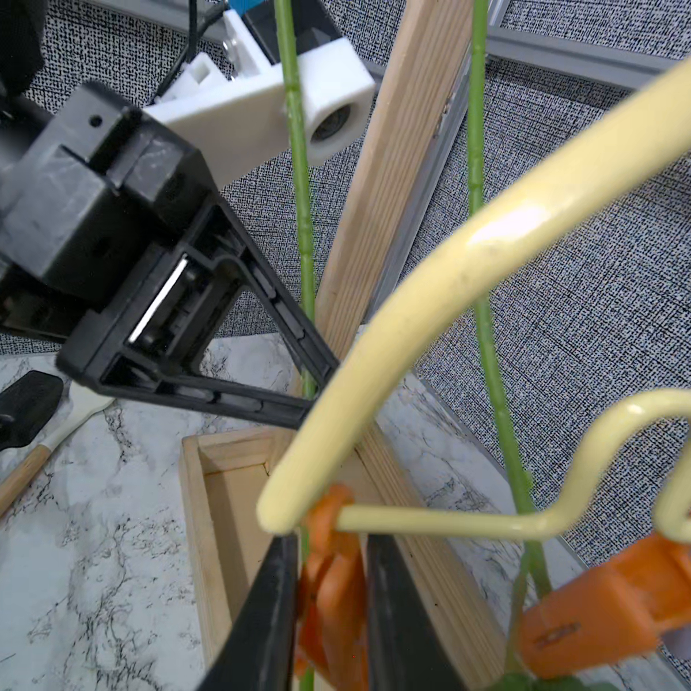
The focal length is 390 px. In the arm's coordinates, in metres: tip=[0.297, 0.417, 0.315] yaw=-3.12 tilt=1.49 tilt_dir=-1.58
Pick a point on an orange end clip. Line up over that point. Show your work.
Orange end clip: at (331, 599)
Spot straight below the gripper: (331, 556)
Error right in the picture ~ -0.002 m
Error up in the picture ~ -0.012 m
Picture right, in the arm's axes = (cos(yaw), sin(yaw)) = (cos(-3.12), sin(-3.12)) = (-1.000, -0.022)
Picture up, in the arm's axes = (-sin(yaw), cos(yaw)) = (0.022, -1.000)
Move = error right * picture right + error up * picture up = -0.002 * (-1.000, -0.022) + (-0.012) * (0.022, -1.000) = (0.002, 0.012) m
Target = tip + move = (0.297, 0.417) + (0.002, 0.012) = (0.299, 0.429) m
Length of the move = sqrt(0.002**2 + 0.012**2) = 0.012 m
Lined up before the move (within 0.02 m)? 0.012 < 0.02, so yes
